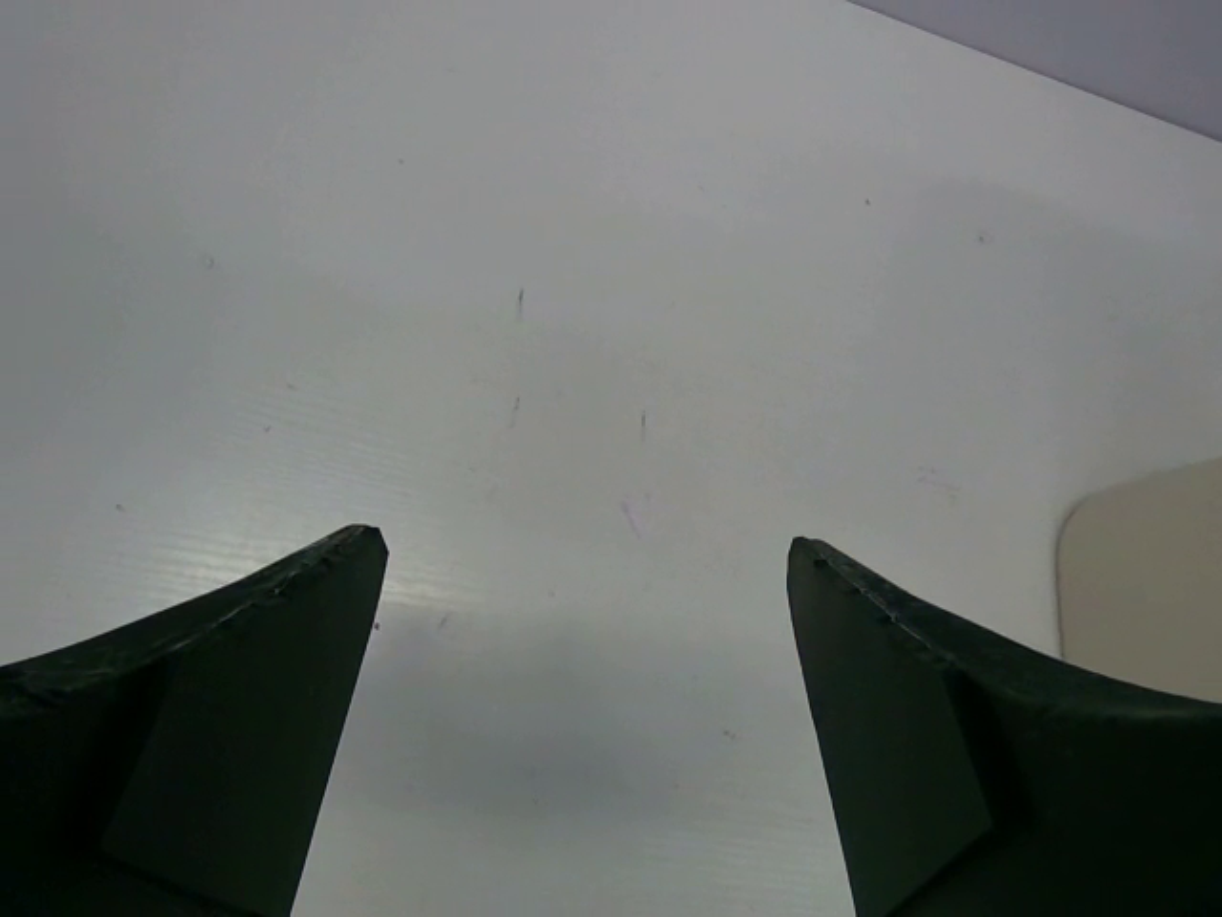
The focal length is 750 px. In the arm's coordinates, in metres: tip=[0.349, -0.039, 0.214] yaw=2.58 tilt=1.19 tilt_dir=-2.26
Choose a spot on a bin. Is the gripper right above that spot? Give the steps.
Bin: pixel (1144, 583)
Where the gripper would land: (471, 623)
Offset right in the picture ≈ 0.320 m
Offset up in the picture ≈ 0.022 m
Picture right, in the arm's axes = (cos(yaw), sin(yaw)) = (cos(2.58), sin(2.58)) = (-0.846, 0.533)
Picture up, in the arm's axes = (-sin(yaw), cos(yaw)) = (-0.533, -0.846)
Move = offset right × picture right + offset up × picture up = 0.320 × (-0.846, 0.533) + 0.022 × (-0.533, -0.846) = (-0.282, 0.152) m
Goal = tip + move = (0.349, -0.039) + (-0.282, 0.152) = (0.067, 0.113) m
Distance to move = √((-0.282)² + 0.152²) = 0.320 m
Lined up (within 0.02 m)? 0.320 ≥ 0.02, so no
